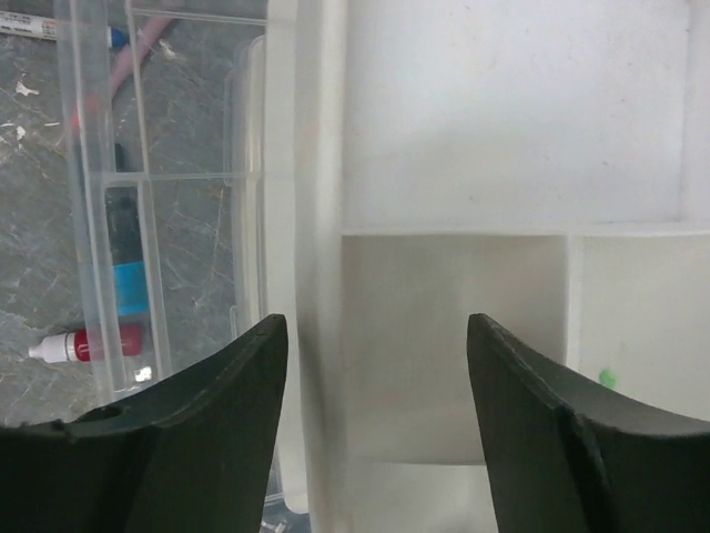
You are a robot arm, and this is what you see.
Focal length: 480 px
| nearer of the surface at x=28, y=111 and the surface at x=533, y=93 | the surface at x=533, y=93 |
| the surface at x=511, y=235 camera depth | 15.4 cm |
| farther item, the surface at x=416, y=327 vs the surface at x=34, y=70 | the surface at x=34, y=70 |
| the surface at x=162, y=129 distance from lens | 31.6 cm |
| the surface at x=22, y=373 ↔ the surface at x=28, y=111 distance | 15.8 cm |
| estimated depth of the surface at x=22, y=373 | 30.5 cm |
